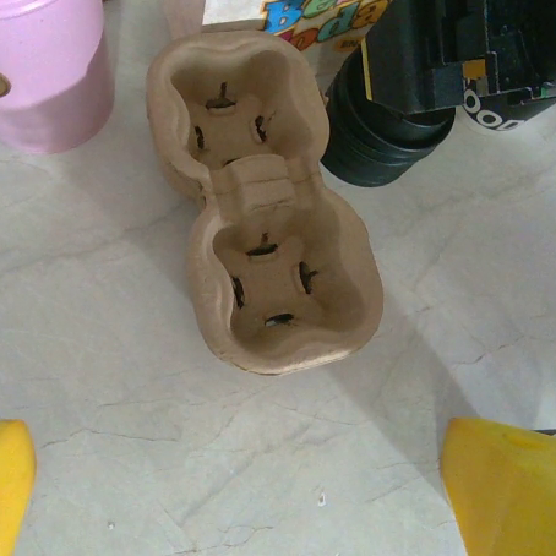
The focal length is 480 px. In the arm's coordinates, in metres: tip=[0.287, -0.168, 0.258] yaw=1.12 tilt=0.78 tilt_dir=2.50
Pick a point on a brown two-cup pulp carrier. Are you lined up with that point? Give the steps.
Brown two-cup pulp carrier: at (284, 279)
Spot straight below the gripper: (169, 427)
Offset right in the picture ≈ 0.070 m
Offset up in the picture ≈ 0.092 m
Picture right, in the arm's axes = (cos(yaw), sin(yaw)) = (cos(1.12), sin(1.12)) = (0.436, 0.900)
Picture up, in the arm's axes = (-sin(yaw), cos(yaw)) = (-0.900, 0.436)
Move = offset right * picture right + offset up * picture up = 0.070 * (0.436, 0.900) + 0.092 * (-0.900, 0.436) = (-0.052, 0.103) m
New position = tip + move = (0.287, -0.168) + (-0.052, 0.103) = (0.235, -0.065) m
Distance to move = sqrt((-0.052)^2 + 0.103^2) = 0.115 m
Lined up (within 0.02 m)? 0.115 >= 0.02, so no
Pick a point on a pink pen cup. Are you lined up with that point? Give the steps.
Pink pen cup: at (17, 38)
Spot straight below the gripper: (169, 427)
Offset right in the picture ≈ -0.090 m
Offset up in the picture ≈ 0.191 m
Picture right, in the arm's axes = (cos(yaw), sin(yaw)) = (cos(1.12), sin(1.12)) = (0.436, 0.900)
Picture up, in the arm's axes = (-sin(yaw), cos(yaw)) = (-0.900, 0.436)
Move = offset right * picture right + offset up * picture up = -0.090 * (0.436, 0.900) + 0.191 * (-0.900, 0.436) = (-0.211, 0.002) m
New position = tip + move = (0.287, -0.168) + (-0.211, 0.002) = (0.076, -0.166) m
Distance to move = sqrt((-0.211)^2 + 0.002^2) = 0.211 m
Lined up (within 0.02 m)? 0.211 >= 0.02, so no
